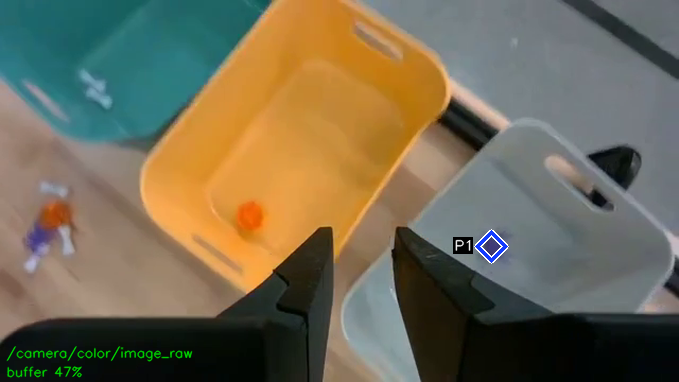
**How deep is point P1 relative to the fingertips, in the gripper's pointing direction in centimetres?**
16.3 cm

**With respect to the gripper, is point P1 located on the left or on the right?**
Right

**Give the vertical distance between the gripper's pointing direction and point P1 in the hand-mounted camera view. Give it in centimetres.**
9.5 cm down

